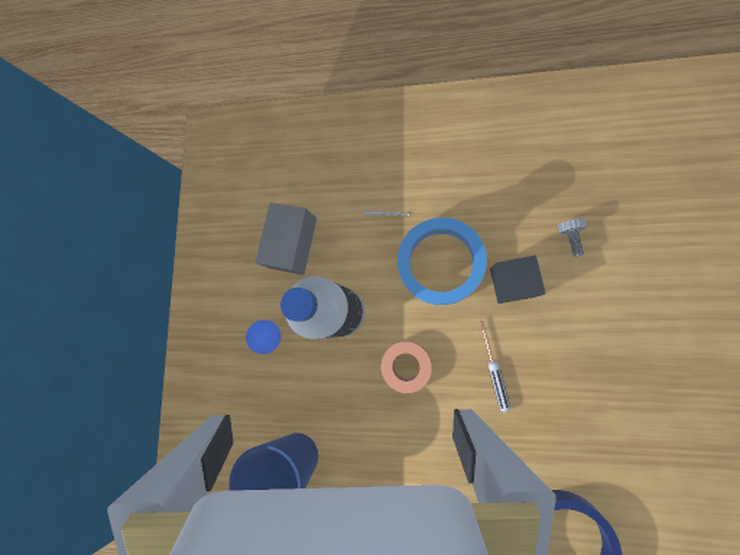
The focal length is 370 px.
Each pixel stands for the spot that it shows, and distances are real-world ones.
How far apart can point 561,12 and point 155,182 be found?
1310 mm

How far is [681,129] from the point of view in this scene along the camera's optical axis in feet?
1.42

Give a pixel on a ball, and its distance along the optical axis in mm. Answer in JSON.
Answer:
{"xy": [263, 337], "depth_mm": 444}

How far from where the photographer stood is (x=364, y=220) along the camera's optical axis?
485 millimetres

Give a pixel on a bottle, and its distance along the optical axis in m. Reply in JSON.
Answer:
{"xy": [323, 308], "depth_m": 0.343}

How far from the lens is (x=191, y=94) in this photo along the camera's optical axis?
4.563 feet

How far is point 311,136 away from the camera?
515 millimetres

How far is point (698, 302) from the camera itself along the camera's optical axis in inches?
15.91

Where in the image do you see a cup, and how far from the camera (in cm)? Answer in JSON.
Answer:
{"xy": [275, 466], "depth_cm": 44.9}

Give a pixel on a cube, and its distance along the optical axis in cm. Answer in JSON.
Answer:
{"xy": [518, 279], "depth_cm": 39.9}

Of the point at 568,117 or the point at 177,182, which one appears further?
the point at 177,182

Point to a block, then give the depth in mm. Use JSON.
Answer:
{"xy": [286, 239], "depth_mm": 452}

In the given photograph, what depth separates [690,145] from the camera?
428 millimetres

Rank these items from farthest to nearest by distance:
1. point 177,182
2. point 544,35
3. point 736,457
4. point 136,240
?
point 544,35, point 177,182, point 136,240, point 736,457

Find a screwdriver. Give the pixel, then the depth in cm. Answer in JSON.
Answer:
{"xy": [496, 379], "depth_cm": 41.9}

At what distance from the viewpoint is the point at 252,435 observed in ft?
1.55

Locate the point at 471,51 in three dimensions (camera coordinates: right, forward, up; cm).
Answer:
(33.6, 121.7, 74.5)

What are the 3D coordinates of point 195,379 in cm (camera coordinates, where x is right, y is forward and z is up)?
(-23.4, 49.6, -13.7)

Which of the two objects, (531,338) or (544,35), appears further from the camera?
(544,35)

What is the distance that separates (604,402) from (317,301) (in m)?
0.34

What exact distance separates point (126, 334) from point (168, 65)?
1248mm

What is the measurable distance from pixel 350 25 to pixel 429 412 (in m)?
1.38

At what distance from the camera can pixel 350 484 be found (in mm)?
443
